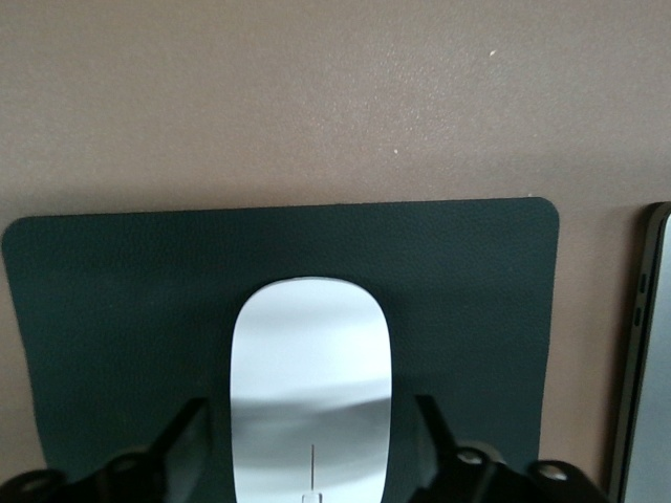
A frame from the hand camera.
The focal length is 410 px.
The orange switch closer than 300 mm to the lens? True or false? I can't find the orange switch in this picture.
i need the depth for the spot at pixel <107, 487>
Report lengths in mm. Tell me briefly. Looks like 99 mm.
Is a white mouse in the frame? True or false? true
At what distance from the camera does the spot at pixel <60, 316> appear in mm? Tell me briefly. 148 mm, roughly.
